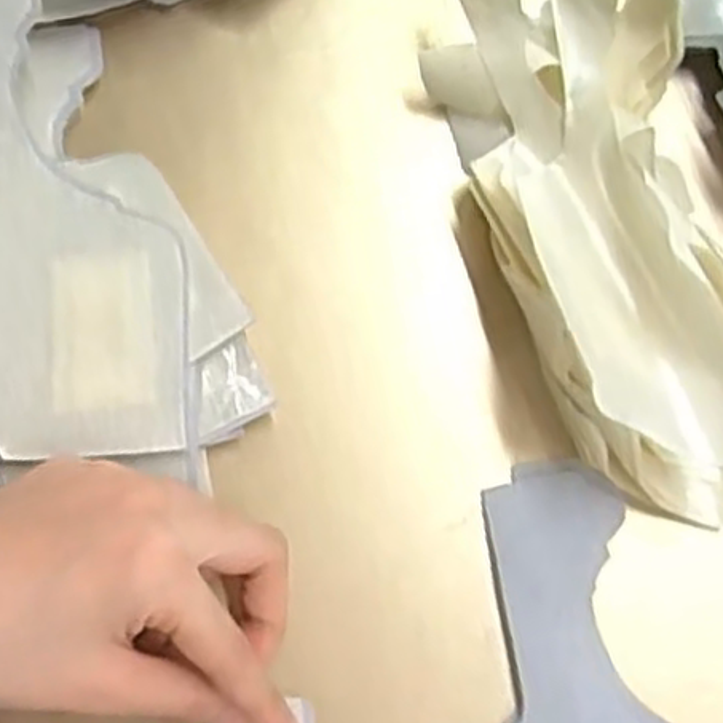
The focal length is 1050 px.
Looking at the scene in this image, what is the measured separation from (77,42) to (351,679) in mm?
255

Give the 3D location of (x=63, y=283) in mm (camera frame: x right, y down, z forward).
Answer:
(-105, -28, 359)

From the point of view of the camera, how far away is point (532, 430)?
1.232 feet

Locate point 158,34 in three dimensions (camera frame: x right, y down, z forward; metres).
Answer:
(-0.080, -0.129, 0.402)

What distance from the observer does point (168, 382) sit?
13.81 inches

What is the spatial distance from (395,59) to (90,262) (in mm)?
142

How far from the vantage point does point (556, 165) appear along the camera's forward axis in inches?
15.03

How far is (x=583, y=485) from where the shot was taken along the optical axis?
36.4 cm

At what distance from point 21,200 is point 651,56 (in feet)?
0.77

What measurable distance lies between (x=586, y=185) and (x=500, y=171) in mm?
31

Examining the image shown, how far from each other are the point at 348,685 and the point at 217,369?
11.4 centimetres

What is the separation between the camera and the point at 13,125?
14.34 inches

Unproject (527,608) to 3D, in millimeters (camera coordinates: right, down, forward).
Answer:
(53, 80, 351)

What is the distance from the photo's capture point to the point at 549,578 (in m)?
0.35

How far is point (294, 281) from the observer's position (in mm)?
383

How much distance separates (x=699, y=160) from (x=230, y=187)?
17.7cm

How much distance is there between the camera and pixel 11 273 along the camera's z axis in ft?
1.18

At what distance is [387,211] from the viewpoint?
1.294 ft
